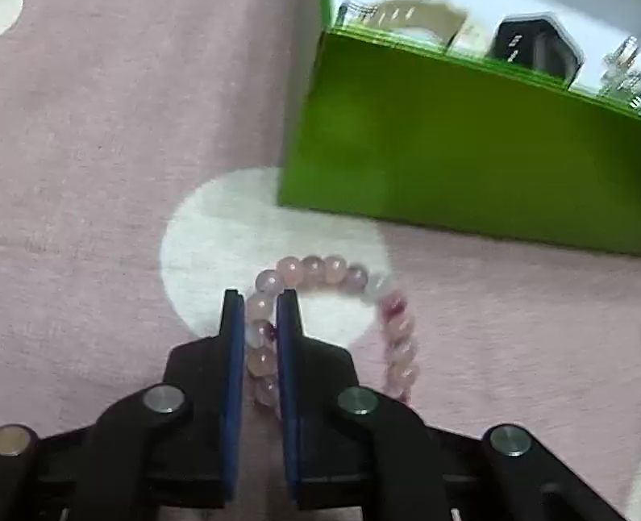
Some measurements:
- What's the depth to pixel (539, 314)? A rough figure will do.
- 7 inches
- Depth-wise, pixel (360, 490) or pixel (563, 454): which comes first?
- pixel (360, 490)
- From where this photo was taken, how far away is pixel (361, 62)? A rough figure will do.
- 4 inches
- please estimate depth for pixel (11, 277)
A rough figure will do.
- 5 inches
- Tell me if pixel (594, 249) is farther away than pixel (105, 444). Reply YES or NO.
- YES
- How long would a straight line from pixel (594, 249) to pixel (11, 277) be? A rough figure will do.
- 8 inches
